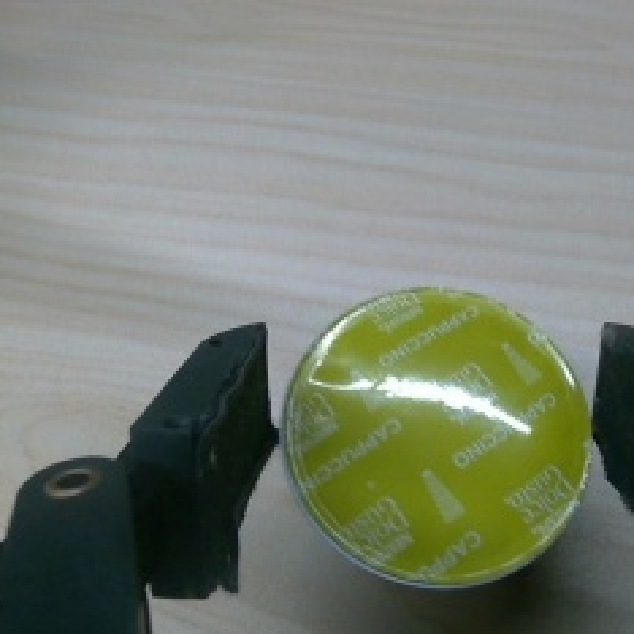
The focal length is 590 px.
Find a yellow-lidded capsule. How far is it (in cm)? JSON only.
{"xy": [437, 437], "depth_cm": 8.4}
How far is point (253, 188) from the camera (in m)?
0.18
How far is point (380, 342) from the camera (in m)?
0.09
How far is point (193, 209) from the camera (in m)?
0.18
